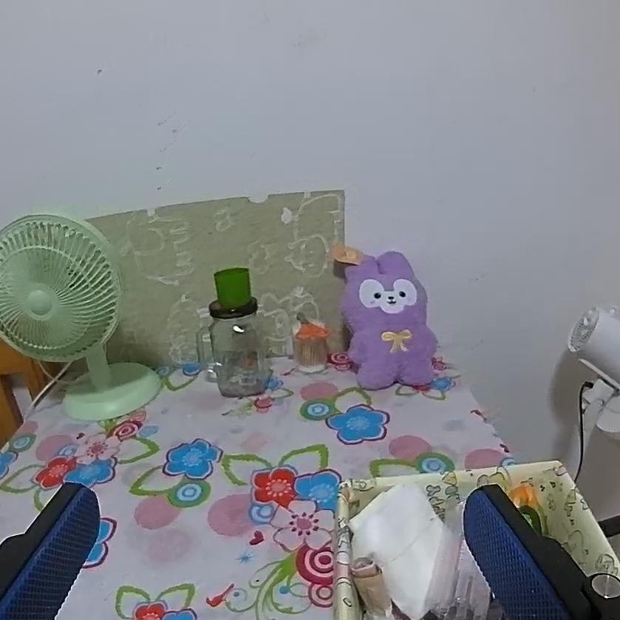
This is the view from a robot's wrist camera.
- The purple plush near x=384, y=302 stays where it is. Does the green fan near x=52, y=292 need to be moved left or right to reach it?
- Right
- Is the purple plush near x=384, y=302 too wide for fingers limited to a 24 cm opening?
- No
